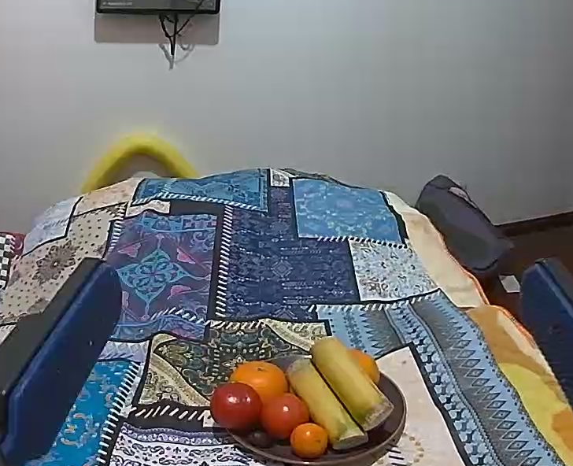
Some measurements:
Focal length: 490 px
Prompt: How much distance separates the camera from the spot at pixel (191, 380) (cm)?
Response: 54.1cm

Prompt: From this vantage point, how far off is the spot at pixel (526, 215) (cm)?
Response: 219.1cm

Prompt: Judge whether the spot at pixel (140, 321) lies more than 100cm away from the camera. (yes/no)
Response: no

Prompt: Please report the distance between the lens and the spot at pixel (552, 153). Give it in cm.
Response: 207.2cm

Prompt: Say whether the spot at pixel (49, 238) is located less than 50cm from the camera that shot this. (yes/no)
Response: no

